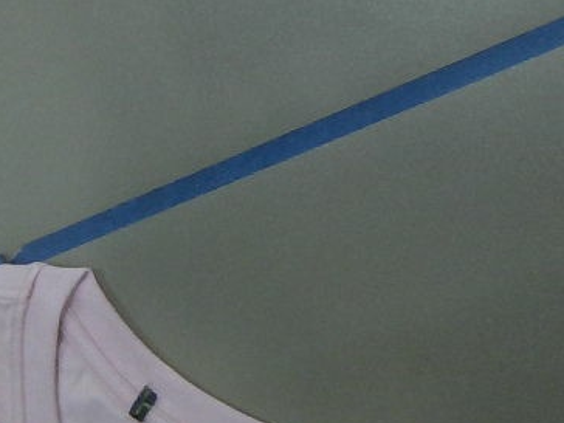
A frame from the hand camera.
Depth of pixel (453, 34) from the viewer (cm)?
It's about 26.4 centimeters away.
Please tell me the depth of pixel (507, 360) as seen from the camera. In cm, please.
Estimated at 24.8 centimeters.
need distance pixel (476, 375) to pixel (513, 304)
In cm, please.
About 2.8 centimeters, straight-line.
